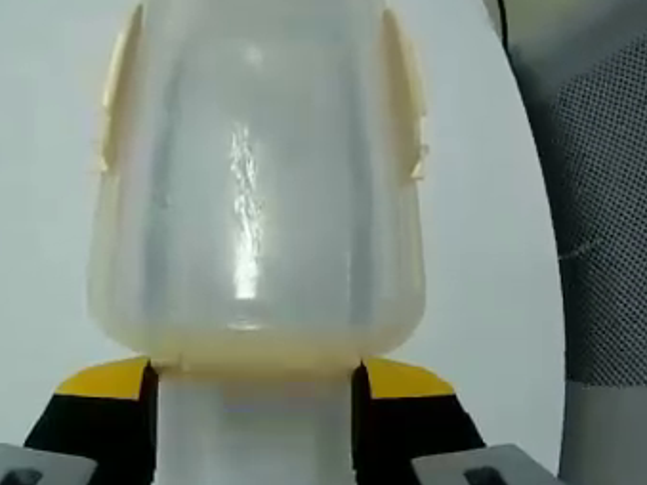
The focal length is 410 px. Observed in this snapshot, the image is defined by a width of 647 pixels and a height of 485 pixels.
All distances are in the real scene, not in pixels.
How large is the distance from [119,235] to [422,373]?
144mm

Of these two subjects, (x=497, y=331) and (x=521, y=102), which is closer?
(x=497, y=331)

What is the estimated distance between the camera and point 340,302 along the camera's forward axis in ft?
0.600

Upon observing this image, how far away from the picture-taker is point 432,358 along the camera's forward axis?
19.6 centimetres

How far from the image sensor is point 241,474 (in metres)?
0.170

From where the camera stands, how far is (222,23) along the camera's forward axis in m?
0.192

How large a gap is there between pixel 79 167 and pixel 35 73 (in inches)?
3.31

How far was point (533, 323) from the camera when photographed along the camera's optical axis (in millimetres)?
208

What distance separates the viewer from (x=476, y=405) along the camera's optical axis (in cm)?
19.3

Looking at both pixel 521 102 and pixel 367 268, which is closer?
pixel 367 268

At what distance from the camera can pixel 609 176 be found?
0.225 meters

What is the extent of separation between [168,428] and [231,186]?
0.400 ft

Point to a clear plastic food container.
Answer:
(256, 159)

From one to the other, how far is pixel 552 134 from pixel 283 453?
26.9cm

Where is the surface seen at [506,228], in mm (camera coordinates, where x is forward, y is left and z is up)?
(218, -106, 5)

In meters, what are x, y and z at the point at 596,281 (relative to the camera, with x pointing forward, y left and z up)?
(0.235, -0.190, -0.036)

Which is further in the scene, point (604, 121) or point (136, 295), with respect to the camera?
point (604, 121)

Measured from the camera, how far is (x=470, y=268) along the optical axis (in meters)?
0.209
